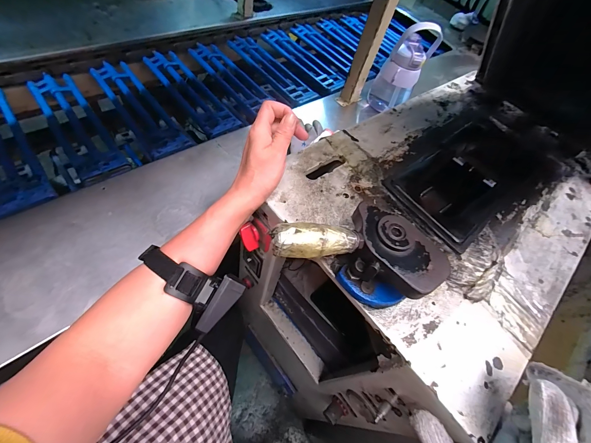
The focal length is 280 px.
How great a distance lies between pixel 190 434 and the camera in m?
0.445

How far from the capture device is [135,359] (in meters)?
0.275

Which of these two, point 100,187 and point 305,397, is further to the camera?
point 305,397

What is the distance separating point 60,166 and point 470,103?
110.6 centimetres

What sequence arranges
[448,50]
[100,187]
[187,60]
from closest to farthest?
[100,187], [187,60], [448,50]

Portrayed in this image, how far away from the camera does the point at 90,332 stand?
10.34 inches

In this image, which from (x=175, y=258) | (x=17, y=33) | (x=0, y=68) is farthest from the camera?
(x=17, y=33)

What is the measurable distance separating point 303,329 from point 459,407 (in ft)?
1.266

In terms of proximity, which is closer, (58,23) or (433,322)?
(433,322)

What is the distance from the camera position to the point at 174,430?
1.417ft

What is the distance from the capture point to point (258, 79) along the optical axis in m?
1.115

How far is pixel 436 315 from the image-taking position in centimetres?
33.1

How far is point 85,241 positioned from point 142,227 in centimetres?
8.5

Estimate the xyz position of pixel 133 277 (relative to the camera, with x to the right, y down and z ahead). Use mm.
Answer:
(-172, 60, 294)

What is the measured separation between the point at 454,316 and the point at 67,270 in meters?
0.553

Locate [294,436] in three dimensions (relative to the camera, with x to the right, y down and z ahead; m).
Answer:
(-0.002, 0.733, 0.952)

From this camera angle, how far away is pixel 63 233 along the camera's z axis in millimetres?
451

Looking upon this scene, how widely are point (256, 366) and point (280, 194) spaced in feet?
2.815

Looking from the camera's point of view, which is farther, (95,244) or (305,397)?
(305,397)

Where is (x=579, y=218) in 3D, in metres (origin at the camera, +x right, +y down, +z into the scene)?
(0.497, -0.005, 0.490)

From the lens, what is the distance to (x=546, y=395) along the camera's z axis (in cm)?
23.7

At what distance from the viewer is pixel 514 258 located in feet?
1.331

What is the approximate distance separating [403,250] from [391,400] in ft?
0.725
